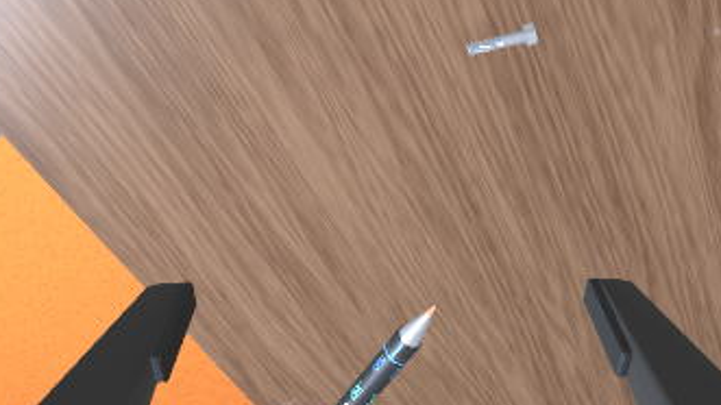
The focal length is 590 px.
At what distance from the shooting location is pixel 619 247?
0.734ft

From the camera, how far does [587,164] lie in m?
0.203

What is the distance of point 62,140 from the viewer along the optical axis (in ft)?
0.668

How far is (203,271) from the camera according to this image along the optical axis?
236 mm

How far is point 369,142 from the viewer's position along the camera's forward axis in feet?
0.657

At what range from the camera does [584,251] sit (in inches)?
8.87

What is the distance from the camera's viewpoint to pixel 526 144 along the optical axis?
199 millimetres
